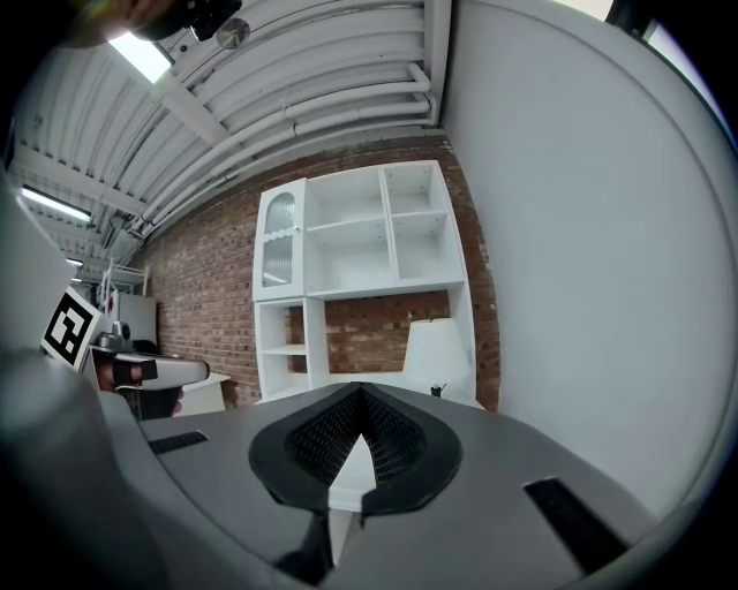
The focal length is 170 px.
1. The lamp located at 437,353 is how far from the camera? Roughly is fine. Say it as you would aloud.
Forty-five centimetres.
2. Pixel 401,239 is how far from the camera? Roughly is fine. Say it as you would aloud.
Ninety-five centimetres.
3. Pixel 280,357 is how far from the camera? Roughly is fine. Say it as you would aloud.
Eighty-seven centimetres.
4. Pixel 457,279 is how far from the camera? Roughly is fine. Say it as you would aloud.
Sixty-six centimetres.
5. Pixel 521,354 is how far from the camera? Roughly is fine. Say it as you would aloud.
Sixty-seven centimetres.
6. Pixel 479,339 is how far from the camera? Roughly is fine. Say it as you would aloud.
Eighty-nine centimetres.
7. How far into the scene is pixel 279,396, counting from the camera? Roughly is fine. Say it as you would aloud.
Seventy-three centimetres.
